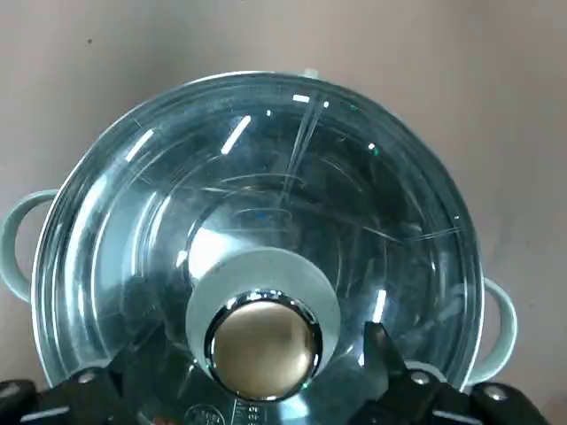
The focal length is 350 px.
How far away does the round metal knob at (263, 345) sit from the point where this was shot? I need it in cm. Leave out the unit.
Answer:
12.6
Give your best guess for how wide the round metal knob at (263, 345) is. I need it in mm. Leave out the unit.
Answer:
38
